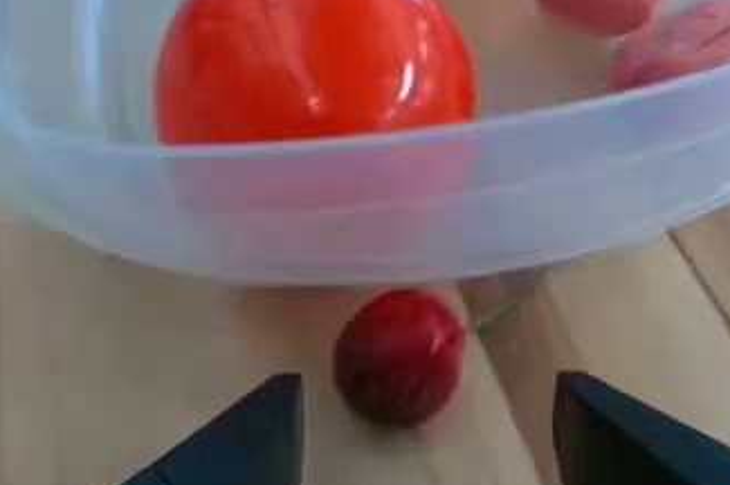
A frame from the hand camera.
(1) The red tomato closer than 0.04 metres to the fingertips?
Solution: no
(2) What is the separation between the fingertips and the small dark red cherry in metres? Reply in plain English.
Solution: About 0.018 metres from the small dark red cherry.
